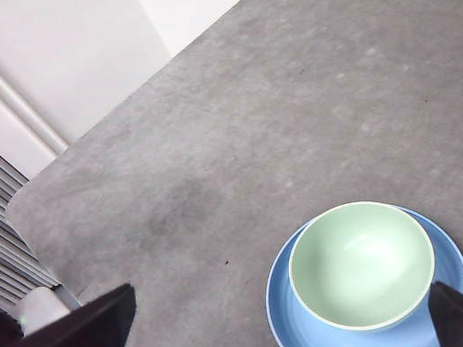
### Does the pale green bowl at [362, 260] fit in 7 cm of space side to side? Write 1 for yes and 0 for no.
0

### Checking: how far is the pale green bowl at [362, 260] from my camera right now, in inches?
Looks like 16.9 in.

